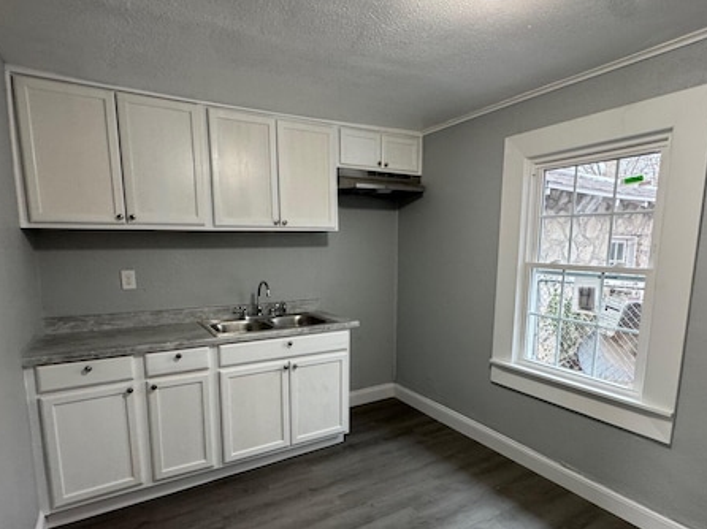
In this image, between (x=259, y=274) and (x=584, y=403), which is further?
(x=259, y=274)

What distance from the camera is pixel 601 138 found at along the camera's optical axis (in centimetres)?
219

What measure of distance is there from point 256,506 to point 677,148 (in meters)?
2.75

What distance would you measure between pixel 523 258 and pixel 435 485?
152 cm

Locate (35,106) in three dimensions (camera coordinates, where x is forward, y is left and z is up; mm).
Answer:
(2197, 1602, 779)

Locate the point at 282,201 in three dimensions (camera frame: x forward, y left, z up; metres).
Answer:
(2.88, 0.48, 0.41)

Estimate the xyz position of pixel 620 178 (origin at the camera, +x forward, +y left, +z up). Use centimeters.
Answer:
(220, -141, 44)

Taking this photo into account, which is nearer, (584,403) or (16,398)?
(16,398)

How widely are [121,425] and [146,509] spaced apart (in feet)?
1.66

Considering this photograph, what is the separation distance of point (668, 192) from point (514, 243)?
87cm

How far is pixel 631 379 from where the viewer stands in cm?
210

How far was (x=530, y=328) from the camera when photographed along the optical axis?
2650 millimetres

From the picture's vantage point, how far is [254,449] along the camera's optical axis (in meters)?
2.51

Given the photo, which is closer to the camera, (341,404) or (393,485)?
(393,485)

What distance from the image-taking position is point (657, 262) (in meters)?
1.96

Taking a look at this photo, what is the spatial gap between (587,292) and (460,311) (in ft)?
3.02

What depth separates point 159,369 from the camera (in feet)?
7.35

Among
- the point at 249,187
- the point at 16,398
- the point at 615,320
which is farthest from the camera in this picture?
the point at 249,187

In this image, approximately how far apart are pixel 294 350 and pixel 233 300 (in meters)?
0.70

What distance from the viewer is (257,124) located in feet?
9.14

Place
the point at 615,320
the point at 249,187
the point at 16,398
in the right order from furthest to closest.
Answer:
the point at 249,187 > the point at 615,320 > the point at 16,398

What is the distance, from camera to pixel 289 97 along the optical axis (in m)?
2.62

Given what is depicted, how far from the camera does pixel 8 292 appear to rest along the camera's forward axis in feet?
5.93
